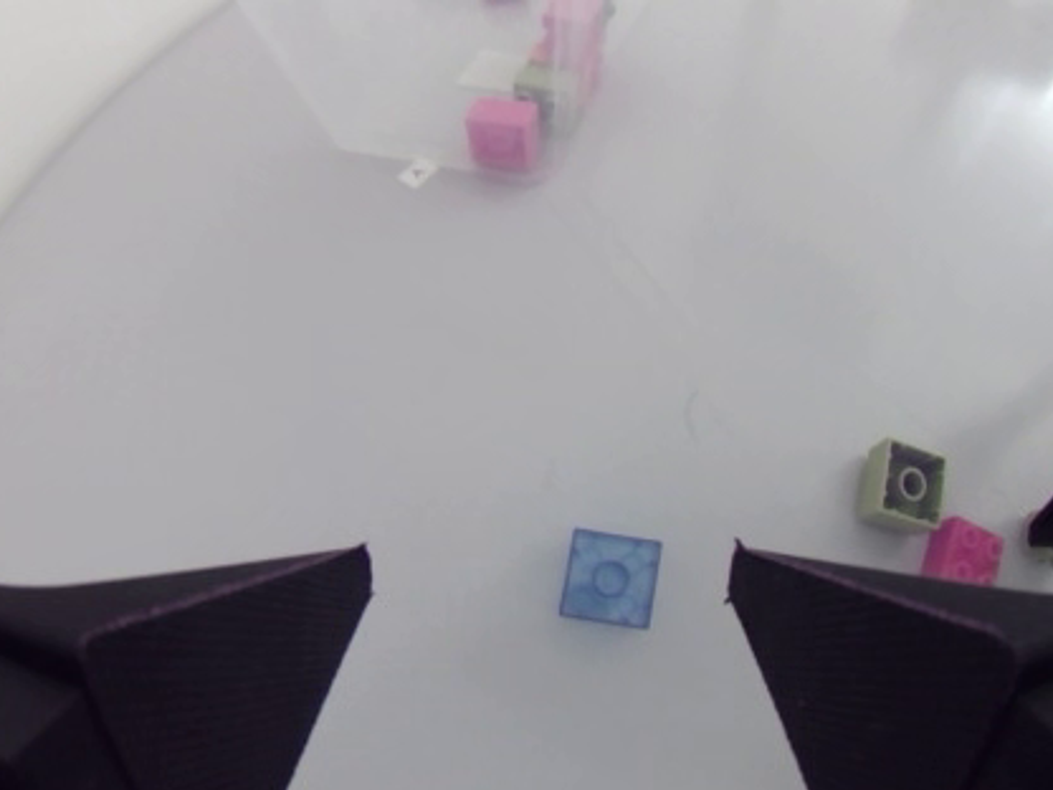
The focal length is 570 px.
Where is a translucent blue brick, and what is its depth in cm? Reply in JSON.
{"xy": [613, 560], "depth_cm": 19.2}
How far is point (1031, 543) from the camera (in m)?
0.197
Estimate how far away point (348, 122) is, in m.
0.267
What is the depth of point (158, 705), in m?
0.045
